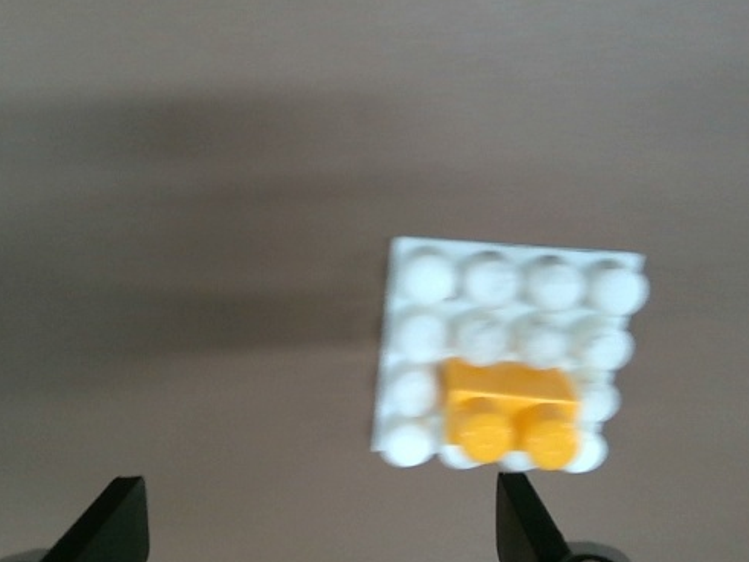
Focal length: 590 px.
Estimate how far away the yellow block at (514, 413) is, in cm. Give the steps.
True size ≈ 6.2 cm
Edges: (446, 410), (576, 417)
Apparent size = √((576 − 446)² + (417 − 410)²) = 130 px
Depth = focal length × true size ÷ apparent size = 590 × 6.2 ÷ 130 = 28.1 cm
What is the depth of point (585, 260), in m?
0.299
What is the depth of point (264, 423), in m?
0.334
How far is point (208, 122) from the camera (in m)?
0.279
